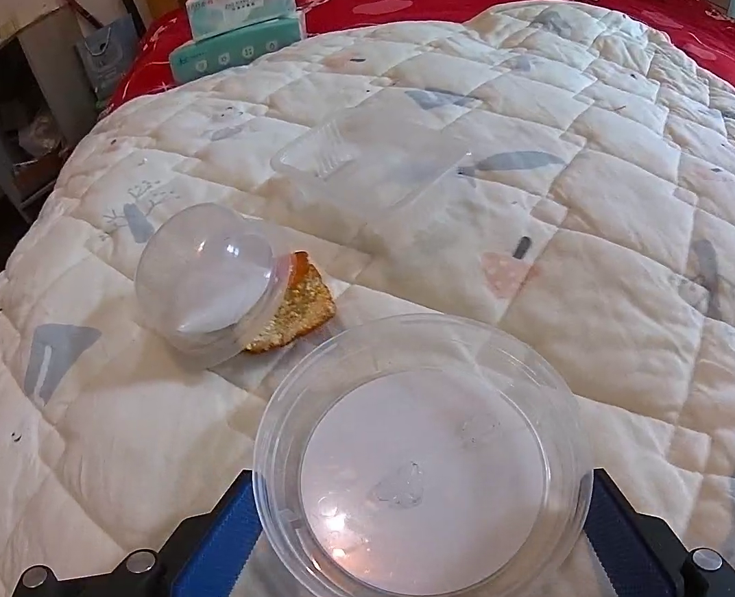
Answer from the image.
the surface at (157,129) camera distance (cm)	30.1
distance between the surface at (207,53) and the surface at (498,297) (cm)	44.3
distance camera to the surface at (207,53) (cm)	40.1
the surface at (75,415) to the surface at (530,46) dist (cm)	46.2
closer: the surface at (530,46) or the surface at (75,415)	surface at (75,415)
